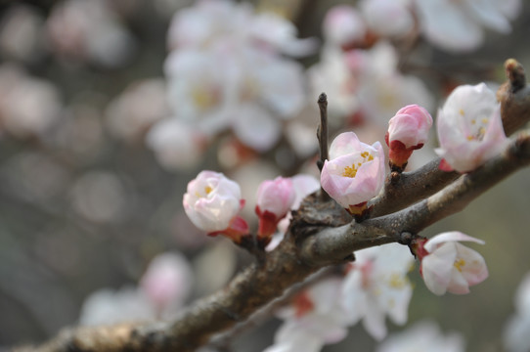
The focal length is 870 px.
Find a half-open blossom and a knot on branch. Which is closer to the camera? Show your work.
Half-open blossom: at (378, 287), depth ≈ 21.7 cm
Knot on branch: at (317, 216), depth ≈ 17.5 cm
Compare the depths: 17.5 < 21.7
Answer: knot on branch
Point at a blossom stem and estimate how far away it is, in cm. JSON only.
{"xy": [323, 138], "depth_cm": 16.8}
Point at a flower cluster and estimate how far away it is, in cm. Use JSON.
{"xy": [229, 202], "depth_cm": 18.1}
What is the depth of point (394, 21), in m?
0.29
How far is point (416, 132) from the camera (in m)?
0.16
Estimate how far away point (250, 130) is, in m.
0.28
